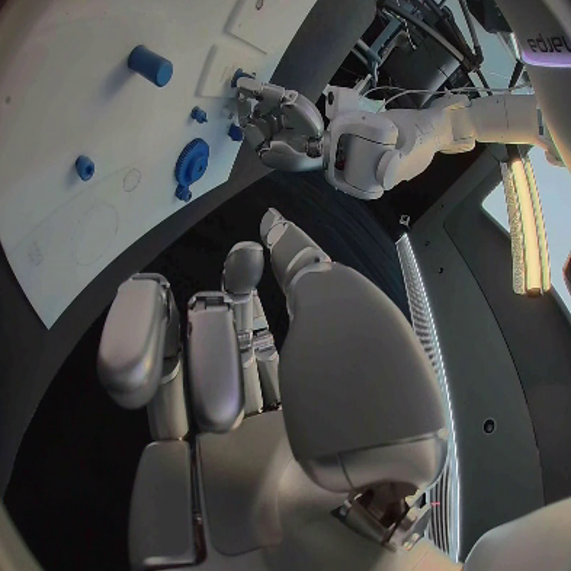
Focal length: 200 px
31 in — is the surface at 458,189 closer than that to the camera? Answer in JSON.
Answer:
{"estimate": false}
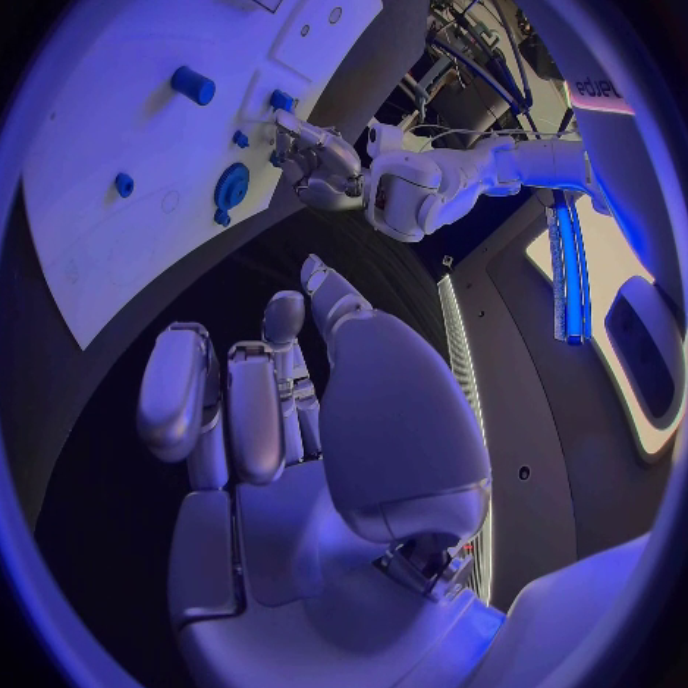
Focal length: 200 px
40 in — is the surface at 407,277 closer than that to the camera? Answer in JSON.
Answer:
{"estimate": false}
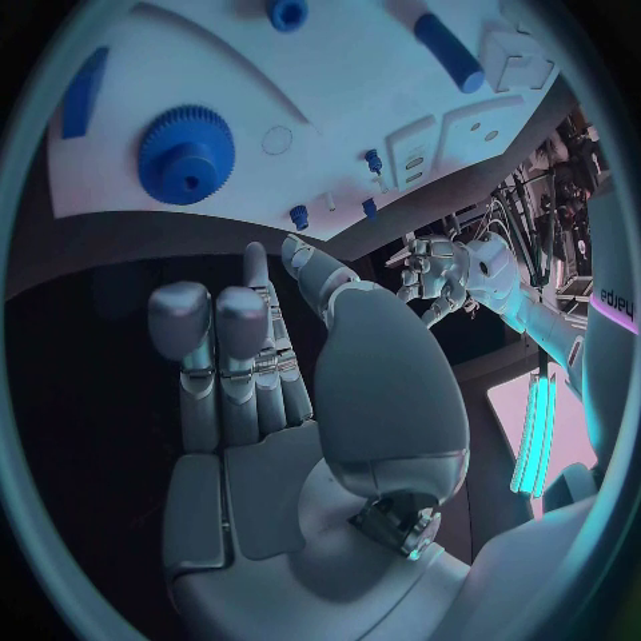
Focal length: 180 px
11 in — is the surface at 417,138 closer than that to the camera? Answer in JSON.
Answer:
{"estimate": true}
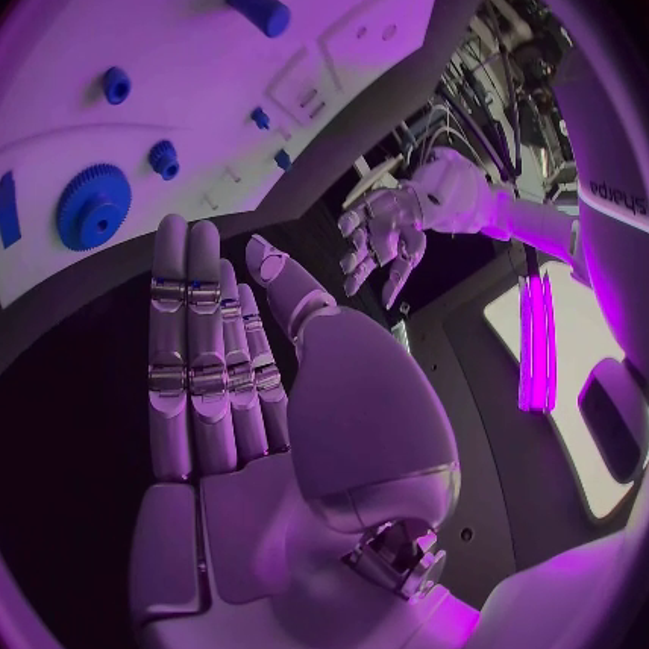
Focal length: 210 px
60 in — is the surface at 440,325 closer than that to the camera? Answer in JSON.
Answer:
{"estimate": false}
